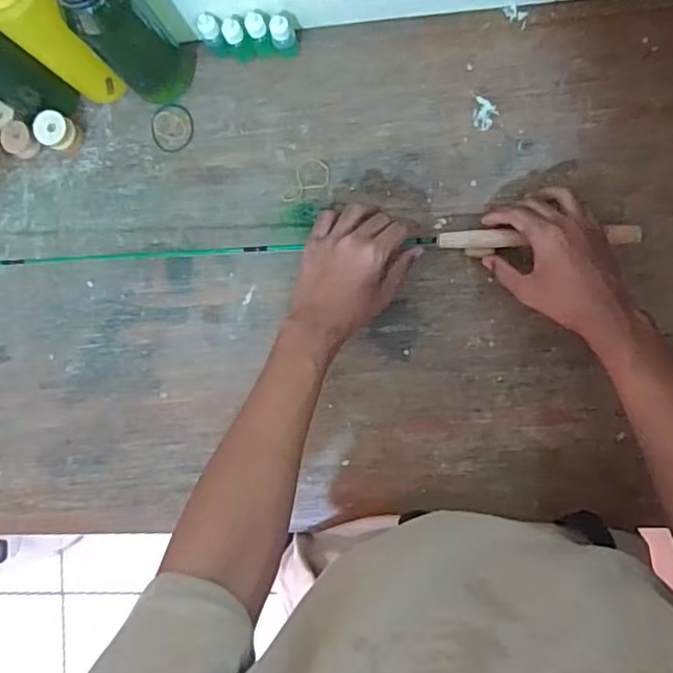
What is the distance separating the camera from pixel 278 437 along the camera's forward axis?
45.0cm

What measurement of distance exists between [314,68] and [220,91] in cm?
9.8

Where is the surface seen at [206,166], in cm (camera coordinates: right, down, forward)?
(-13.3, -17.3, 63.2)

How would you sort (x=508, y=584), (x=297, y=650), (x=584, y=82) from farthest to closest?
(x=584, y=82) > (x=508, y=584) > (x=297, y=650)

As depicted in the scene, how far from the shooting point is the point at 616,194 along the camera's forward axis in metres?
0.582

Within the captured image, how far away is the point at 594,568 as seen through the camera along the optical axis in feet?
1.276

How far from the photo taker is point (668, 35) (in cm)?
58.1

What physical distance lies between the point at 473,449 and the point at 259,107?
0.396 metres

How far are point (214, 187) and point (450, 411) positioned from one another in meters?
0.323

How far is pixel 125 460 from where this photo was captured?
0.636m

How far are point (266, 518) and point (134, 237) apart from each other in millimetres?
346

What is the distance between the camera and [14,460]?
25.55 inches

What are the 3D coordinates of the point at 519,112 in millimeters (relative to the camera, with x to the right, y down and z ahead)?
(175, -215, 595)

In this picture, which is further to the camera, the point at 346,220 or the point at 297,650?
the point at 346,220

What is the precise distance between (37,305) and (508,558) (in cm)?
51.9

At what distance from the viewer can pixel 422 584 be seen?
1.151ft

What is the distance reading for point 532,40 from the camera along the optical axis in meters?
0.594

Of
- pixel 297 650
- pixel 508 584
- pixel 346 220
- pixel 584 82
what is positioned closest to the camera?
pixel 297 650

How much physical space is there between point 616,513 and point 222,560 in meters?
0.369

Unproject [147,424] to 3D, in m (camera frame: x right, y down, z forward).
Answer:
(-0.190, 0.088, 0.635)

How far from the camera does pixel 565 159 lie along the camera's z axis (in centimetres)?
58.9

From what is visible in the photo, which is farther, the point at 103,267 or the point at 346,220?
the point at 103,267
